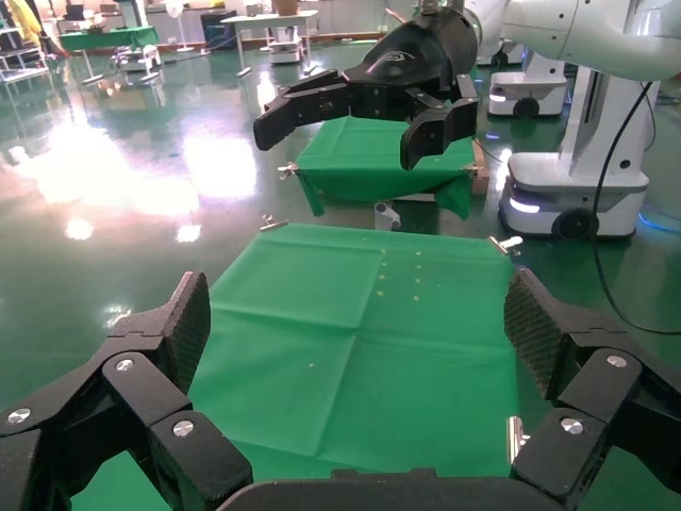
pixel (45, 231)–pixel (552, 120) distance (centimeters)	311
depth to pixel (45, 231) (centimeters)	192
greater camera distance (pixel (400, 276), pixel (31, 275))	pixel (31, 275)
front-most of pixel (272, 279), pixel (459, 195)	pixel (272, 279)
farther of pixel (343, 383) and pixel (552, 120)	pixel (552, 120)
